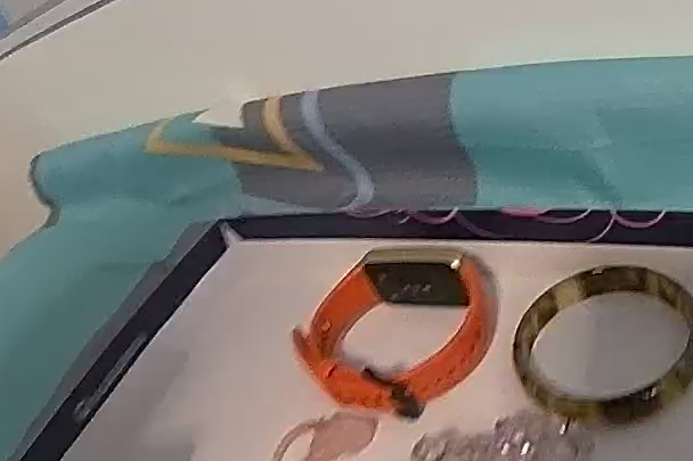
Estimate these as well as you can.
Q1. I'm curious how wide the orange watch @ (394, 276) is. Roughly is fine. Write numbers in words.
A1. seven centimetres

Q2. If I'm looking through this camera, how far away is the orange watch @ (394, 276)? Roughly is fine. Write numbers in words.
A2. twenty-six centimetres

